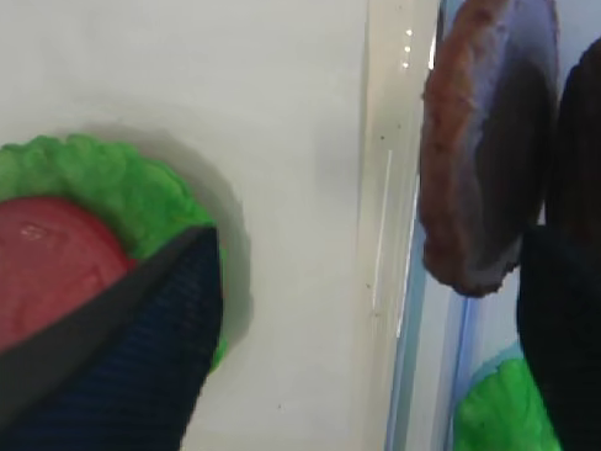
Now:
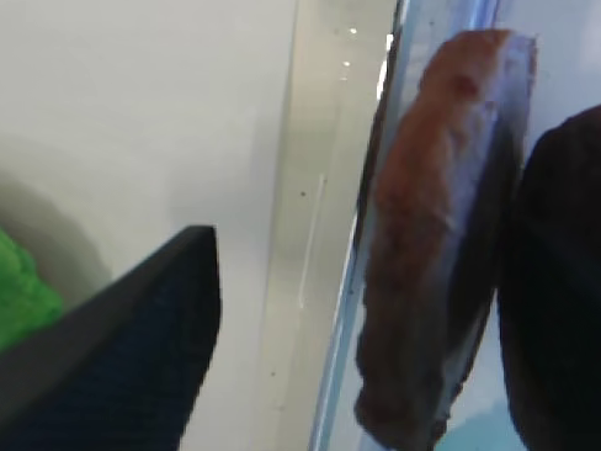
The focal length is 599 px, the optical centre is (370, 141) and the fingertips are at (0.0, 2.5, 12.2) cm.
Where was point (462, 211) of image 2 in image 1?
[482, 98]
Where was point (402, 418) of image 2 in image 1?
[452, 252]
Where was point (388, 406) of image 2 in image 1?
[442, 243]
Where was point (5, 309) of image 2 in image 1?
[172, 225]
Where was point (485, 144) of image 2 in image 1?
[500, 56]
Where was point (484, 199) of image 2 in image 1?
[507, 102]
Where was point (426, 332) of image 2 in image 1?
[462, 182]
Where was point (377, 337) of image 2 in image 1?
[429, 189]
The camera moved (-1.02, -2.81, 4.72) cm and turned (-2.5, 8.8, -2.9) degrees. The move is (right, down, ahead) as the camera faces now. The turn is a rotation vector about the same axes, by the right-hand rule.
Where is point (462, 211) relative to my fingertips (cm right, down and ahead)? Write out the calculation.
Match in image 1: (482, 98)
Lens distortion: small
With the camera's turn undone = (482, 98) rotated by (2.5, -8.8, 2.9) degrees = (392, 76)
Disparity in y = 76 - 211 = -135 px
Pixels from centre = 76 - 141 = -65 px
Depth = (focal length × move down - pixels from centre × move ahead) / disparity = (599 × (-2.81) - (-65) × 4.72) / (-135) = (-1683.19 - (-306.8)) / (-135) = -1376.39 / (-135) = 10.2 cm
Right of the camera = (x - centre x) × depth / focal length = (462 - 370) × 10.2 / 599 = 1.6 cm
Down from the camera = (y - centre y) × depth / focal length = (211 - 141) × 10.2 / 599 = 1.2 cm
From the fingertips = (right, down, depth) - fingertips = (1.6, 1.2, 10.2) - (0.0, 2.5, 12.2) = (1.6, -1.3, -2.0) cm
Between the fingers? no
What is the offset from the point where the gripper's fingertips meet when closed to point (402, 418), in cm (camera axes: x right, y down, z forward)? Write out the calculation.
Match in image 1: (452, 252)
Lens distortion: small
With the camera's turn undone = (452, 252) rotated by (2.5, -8.8, 2.9) degrees = (354, 226)
Disparity in y = 226 - 418 = -192 px
Pixels from centre = 226 - 141 = 85 px
Depth = (focal length × move down - pixels from centre × move ahead) / disparity = (599 × (-2.81) - 85 × 4.72) / (-192) = (-1683.19 - 401.2) / (-192) = -2084.39 / (-192) = 10.9 cm
Right of the camera = (x - centre x) × depth / focal length = (402 - 370) × 10.9 / 599 = 0.6 cm
Down from the camera = (y - centre y) × depth / focal length = (418 - 141) × 10.9 / 599 = 5.0 cm
From the fingertips = (right, down, depth) - fingertips = (0.6, 5.0, 10.9) - (0.0, 2.5, 12.2) = (0.6, 2.5, -1.3) cm
Between the fingers? maybe
